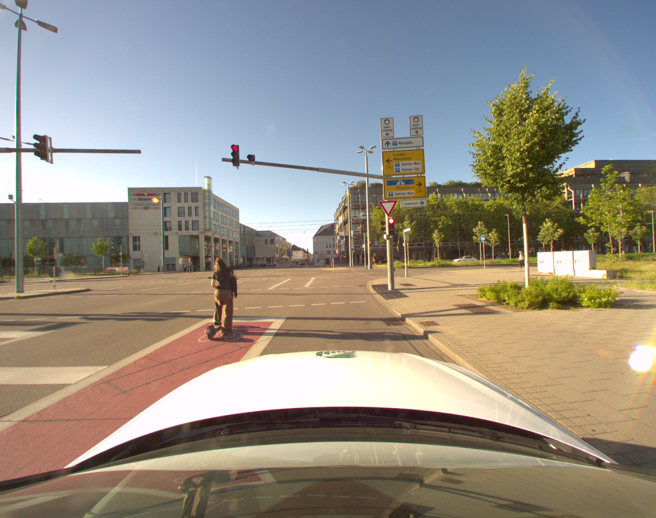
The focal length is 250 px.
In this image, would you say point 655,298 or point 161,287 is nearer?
point 655,298

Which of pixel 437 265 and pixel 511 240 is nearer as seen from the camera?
pixel 437 265

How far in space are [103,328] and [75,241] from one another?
7832 centimetres

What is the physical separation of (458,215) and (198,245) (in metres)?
66.5

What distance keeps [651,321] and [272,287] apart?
1263cm

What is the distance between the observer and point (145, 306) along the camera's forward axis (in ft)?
27.7

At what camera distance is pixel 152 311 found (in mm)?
7593

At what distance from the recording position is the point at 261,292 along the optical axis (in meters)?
11.6

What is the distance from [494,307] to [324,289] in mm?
7212

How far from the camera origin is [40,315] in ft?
23.4

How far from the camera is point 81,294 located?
39.2 ft

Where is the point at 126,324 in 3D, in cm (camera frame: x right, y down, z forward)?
(-501, 161, 597)

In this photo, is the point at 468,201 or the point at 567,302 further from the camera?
the point at 468,201

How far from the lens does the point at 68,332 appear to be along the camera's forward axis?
209 inches

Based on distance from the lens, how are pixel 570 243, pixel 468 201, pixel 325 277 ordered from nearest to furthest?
pixel 325 277 → pixel 468 201 → pixel 570 243

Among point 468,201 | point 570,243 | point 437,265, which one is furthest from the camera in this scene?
point 570,243

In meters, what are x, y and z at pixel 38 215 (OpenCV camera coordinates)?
(-70.35, -9.97, 58.68)

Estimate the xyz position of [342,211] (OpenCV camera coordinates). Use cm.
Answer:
(266, -1299, 6972)

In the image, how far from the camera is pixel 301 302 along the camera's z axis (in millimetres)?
8609

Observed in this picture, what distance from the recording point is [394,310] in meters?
7.11

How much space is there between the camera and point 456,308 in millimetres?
6717

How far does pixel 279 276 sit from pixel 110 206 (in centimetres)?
6348

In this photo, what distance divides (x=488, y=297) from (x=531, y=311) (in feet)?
6.73
